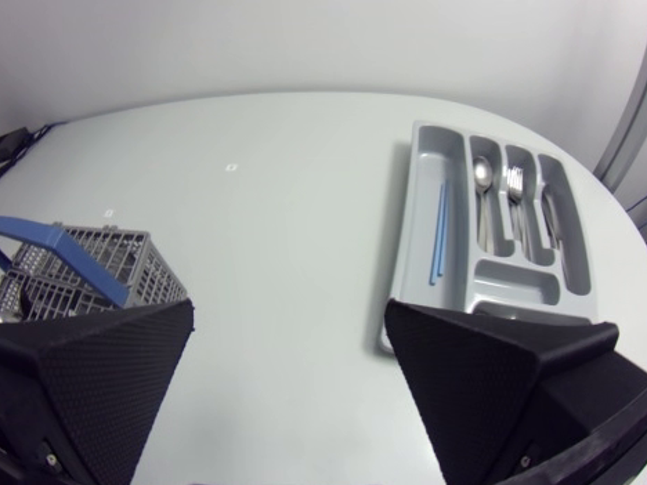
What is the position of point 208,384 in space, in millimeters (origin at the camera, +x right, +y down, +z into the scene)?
(-121, 156, 299)

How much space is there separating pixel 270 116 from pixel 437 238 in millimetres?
405

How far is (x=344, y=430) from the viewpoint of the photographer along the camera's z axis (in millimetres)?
272

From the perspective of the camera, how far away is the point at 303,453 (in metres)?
0.258

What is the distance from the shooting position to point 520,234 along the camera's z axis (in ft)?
1.308

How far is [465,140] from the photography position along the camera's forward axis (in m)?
0.437

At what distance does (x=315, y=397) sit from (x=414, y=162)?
1.042ft

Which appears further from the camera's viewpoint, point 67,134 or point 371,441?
point 67,134

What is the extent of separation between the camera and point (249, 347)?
0.325 m

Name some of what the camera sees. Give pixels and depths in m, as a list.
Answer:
- drawer organizer (513,288): 0.341 m

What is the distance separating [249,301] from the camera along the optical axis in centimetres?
35.8

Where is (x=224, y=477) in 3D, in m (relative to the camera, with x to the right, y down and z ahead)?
(-0.091, 0.238, 0.239)

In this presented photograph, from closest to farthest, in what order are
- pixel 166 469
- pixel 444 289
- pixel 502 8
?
pixel 166 469, pixel 444 289, pixel 502 8

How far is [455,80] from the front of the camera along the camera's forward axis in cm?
60.0

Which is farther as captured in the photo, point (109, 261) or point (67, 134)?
point (67, 134)

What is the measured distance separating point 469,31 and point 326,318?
621 millimetres

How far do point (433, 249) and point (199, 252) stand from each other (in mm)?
310

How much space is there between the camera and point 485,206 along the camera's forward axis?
428 millimetres
